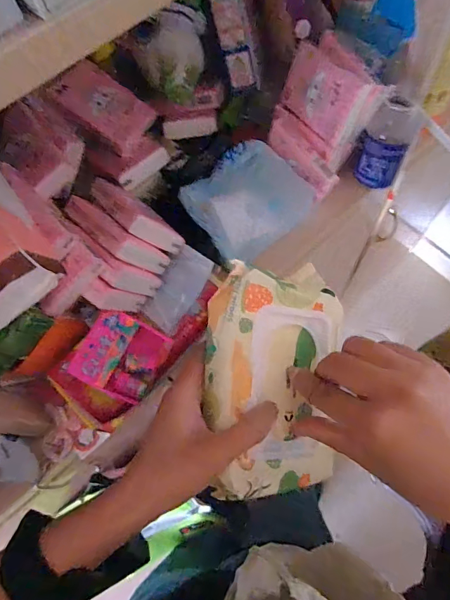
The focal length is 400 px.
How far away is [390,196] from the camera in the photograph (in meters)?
0.63

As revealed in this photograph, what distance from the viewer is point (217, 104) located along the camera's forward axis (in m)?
0.53

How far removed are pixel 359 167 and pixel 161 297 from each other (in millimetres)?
298

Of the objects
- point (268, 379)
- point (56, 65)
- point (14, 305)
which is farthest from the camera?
point (14, 305)

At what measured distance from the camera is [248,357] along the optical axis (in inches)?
9.62

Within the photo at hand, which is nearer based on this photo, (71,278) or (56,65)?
(56,65)

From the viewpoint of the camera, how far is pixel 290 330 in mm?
258

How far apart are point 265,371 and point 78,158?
0.34 m

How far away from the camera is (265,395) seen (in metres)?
0.24

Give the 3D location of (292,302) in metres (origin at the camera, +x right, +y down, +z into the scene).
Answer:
(0.044, 0.002, 0.257)

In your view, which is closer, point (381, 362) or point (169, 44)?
point (381, 362)

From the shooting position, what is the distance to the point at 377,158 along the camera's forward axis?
1.578ft

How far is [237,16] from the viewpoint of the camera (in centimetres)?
48.5

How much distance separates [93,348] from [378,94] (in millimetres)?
402

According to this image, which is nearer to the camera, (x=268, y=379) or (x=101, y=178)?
(x=268, y=379)

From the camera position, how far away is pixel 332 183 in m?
0.46

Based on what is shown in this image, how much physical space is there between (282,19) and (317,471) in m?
0.51

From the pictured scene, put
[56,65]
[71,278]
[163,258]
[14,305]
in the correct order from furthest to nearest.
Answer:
[163,258] > [71,278] > [14,305] > [56,65]

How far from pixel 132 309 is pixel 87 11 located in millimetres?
285

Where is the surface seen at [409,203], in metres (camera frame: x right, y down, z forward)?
(0.556, -0.289, 1.179)

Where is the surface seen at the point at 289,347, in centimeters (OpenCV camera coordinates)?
(4.3, 3.1, 25.7)

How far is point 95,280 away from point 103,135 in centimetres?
19.7

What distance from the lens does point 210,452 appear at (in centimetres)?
22.7
